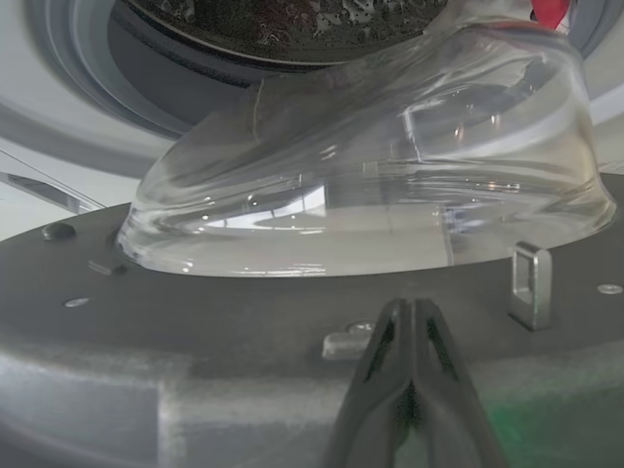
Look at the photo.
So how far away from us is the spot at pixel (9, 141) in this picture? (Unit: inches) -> 13.3 in or so.
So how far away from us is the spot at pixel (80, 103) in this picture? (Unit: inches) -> 12.5 in or so.
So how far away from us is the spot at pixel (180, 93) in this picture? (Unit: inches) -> 14.1 in or so.
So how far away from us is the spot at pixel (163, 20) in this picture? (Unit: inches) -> 14.1 in or so.
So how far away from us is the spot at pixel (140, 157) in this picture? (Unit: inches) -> 15.2 in or so.
